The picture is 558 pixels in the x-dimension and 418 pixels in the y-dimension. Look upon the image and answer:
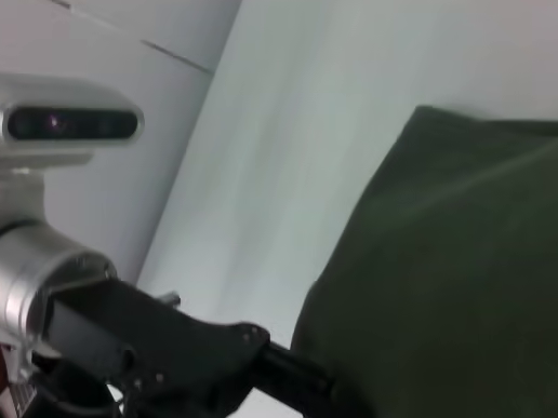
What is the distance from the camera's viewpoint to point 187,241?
0.713 meters

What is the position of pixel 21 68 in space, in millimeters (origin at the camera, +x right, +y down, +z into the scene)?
(-307, -168, 777)

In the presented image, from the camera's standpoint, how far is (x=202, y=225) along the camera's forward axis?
0.692 metres

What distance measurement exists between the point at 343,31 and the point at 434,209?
265 millimetres

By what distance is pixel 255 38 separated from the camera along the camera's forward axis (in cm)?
73.9

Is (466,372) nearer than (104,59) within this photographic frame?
Yes

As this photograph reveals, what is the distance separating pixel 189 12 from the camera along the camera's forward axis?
0.853 meters

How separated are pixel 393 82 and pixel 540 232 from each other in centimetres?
21.1

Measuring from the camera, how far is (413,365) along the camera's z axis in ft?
1.089

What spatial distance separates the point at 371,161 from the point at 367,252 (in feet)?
0.340

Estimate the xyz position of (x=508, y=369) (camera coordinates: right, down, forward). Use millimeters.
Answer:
(99, 70, 289)

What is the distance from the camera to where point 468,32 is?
16.82 inches

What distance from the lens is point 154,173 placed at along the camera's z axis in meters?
0.865

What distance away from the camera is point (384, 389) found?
341 millimetres

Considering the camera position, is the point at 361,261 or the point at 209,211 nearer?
the point at 361,261

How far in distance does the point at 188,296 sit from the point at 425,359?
37.4 centimetres

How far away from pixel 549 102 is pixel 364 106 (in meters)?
0.170

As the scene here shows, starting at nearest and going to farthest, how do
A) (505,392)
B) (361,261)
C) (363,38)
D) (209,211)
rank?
1. (505,392)
2. (361,261)
3. (363,38)
4. (209,211)

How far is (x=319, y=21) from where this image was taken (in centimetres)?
61.6

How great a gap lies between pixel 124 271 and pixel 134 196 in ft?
0.333

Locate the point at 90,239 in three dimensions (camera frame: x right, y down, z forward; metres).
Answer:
(-0.240, 0.039, 0.833)

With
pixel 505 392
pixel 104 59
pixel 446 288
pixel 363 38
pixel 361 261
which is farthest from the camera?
pixel 104 59
